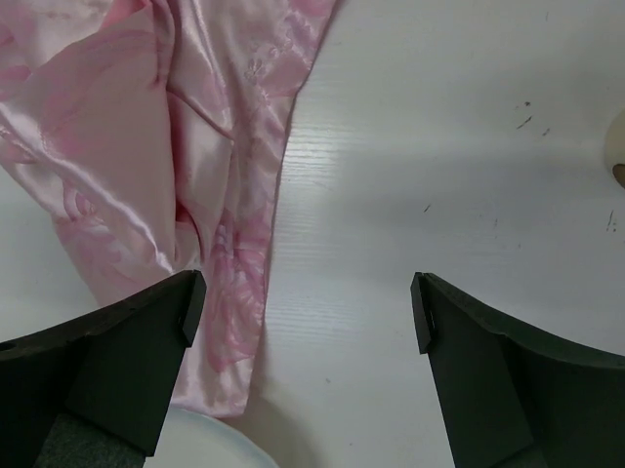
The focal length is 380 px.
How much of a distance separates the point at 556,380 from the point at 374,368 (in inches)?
9.85

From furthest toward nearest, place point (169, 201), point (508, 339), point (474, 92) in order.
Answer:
point (474, 92) → point (169, 201) → point (508, 339)

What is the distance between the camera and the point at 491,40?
23.1 cm

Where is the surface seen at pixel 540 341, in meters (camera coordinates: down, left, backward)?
(0.023, -0.046, -0.080)

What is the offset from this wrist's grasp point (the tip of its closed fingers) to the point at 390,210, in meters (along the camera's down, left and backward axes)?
(-0.034, -0.053, -0.116)

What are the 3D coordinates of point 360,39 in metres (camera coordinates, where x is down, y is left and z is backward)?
(-0.122, -0.025, -0.243)

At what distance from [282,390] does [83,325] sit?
0.255 metres

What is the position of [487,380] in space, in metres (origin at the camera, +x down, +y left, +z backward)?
(0.035, -0.038, -0.088)

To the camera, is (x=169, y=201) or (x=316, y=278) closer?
(x=169, y=201)

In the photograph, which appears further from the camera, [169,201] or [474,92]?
[474,92]

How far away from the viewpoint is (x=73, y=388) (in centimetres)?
7.7

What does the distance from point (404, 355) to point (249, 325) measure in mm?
122

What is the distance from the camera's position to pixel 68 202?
292 millimetres

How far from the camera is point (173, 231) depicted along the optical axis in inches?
8.46

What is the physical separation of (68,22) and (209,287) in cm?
19.8

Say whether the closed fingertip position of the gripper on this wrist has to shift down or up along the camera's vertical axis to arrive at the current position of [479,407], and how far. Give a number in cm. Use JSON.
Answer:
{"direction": "down", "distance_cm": 2.4}

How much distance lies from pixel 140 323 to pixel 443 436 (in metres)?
0.283

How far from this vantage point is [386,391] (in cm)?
30.1

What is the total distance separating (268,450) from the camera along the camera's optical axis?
33.9 cm

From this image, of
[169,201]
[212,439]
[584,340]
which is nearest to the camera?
[169,201]

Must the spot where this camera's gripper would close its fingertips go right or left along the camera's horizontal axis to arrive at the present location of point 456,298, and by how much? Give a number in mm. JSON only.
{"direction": "right", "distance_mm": 46}

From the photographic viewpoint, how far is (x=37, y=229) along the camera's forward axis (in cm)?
32.1

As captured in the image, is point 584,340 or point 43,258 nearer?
point 584,340

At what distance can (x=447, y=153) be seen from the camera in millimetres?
250

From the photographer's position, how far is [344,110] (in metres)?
0.256

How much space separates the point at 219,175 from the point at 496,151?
17.9 centimetres

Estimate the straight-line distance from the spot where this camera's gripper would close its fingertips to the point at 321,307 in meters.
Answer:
0.149
